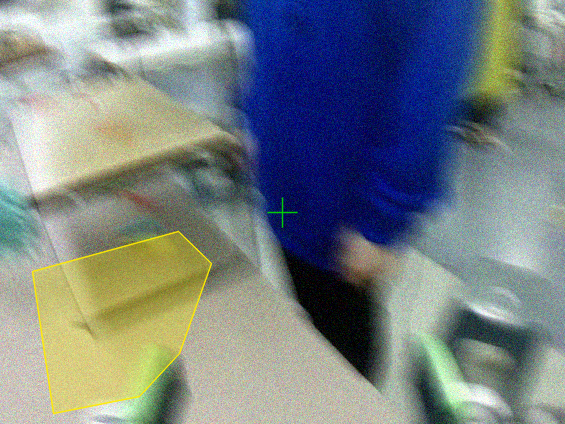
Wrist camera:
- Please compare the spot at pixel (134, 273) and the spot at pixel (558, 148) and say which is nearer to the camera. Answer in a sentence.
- The nearer one is the spot at pixel (134, 273).
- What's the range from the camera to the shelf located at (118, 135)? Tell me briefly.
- Close to 0.47 m.
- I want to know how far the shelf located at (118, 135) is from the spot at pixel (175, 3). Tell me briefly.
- Around 5.45 m.
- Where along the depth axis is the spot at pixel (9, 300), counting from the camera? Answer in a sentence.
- It's about 0.48 m away.
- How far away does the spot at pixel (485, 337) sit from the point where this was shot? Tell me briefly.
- 1.03 m from the camera.
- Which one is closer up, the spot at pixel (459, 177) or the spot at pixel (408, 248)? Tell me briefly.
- The spot at pixel (408, 248), it seems.
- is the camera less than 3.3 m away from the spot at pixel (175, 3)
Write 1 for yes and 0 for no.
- 0
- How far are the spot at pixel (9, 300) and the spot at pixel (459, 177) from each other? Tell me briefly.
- Looks like 2.48 m.
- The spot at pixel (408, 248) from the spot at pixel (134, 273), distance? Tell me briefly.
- Looks like 1.56 m.
